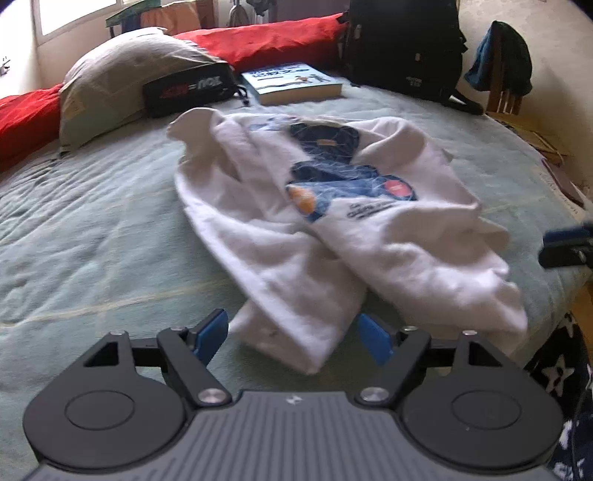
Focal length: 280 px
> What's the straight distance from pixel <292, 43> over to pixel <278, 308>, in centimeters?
83.9 centimeters
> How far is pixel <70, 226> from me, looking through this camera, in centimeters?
25.8 centimeters
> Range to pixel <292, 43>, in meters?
0.668 meters
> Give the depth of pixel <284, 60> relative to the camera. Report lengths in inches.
26.5 inches
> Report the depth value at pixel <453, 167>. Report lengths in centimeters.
33.2 centimeters
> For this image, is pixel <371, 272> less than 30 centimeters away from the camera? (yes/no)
Yes
